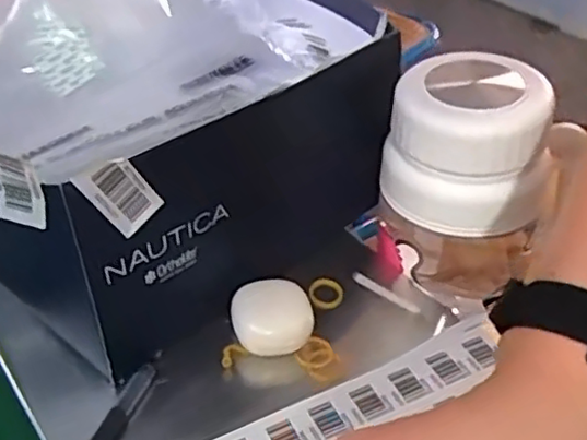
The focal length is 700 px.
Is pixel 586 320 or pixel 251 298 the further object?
pixel 251 298

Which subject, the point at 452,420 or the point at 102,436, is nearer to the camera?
the point at 452,420

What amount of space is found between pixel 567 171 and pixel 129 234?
0.297 metres

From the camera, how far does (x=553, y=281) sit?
308mm

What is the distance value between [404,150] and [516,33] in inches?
76.85

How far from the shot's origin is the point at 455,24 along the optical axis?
7.346 ft

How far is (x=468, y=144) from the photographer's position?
1.304 ft

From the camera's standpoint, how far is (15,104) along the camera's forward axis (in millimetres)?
468

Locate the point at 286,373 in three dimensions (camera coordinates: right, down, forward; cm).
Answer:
(-0.5, 9.1, 42.4)

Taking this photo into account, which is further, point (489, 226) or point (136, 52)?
point (136, 52)

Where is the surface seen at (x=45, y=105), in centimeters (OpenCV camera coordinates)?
(-17.8, -8.2, 48.2)

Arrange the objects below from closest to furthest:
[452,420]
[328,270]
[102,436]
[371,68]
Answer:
[452,420], [102,436], [371,68], [328,270]

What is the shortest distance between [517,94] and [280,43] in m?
0.214

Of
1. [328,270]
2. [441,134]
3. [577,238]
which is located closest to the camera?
[577,238]

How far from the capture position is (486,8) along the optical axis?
2249mm

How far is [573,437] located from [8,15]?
0.444 metres

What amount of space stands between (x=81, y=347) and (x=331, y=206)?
217 mm

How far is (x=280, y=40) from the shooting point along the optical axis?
0.559 meters

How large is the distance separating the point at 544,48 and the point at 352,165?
185.8cm

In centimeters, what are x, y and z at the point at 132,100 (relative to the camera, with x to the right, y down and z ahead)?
(-11.8, -8.8, 50.3)

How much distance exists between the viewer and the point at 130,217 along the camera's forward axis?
1.124 ft

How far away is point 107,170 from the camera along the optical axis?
0.320 meters

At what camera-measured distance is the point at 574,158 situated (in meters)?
0.478
